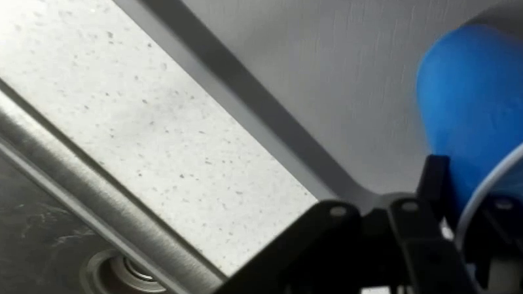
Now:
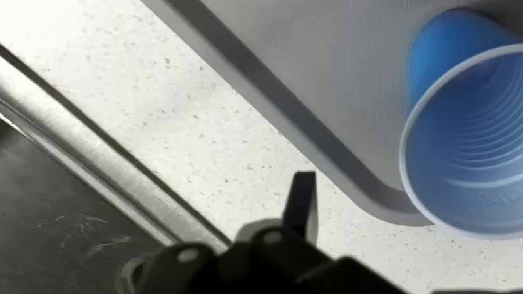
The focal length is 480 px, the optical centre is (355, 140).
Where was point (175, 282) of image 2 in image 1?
on the gripper
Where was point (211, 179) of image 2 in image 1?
[167, 173]
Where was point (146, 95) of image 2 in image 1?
[90, 74]
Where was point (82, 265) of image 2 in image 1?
[44, 257]
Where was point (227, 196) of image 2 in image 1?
[185, 193]
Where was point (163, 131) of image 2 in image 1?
[111, 117]
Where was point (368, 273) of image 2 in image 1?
on the gripper
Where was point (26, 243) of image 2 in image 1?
out of view
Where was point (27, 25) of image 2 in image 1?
out of view
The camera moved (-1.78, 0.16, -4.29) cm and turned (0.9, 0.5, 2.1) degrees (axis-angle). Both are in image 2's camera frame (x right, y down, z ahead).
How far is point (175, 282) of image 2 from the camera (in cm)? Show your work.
In image 1: it moves with the camera, so can't triangulate
Depth by eye: about 10.0 cm
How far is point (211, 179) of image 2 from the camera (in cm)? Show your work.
In image 1: (167, 173)
Lens distortion: small
With the camera's turn undone = (167, 173) rotated by (-0.9, -0.5, -2.1) degrees = (163, 188)
Shift in x = 163 - 211 = -48 px
Pixels from centre = 163 - 355 = -192 px
Depth = (focal length * move right - pixels from centre * move ahead) / shift = (480 * (-1.78) - (-192) * (-4.29)) / (-48) = (-854.4 - 823.68) / (-48) = -1678.08 / (-48) = 35.0 cm
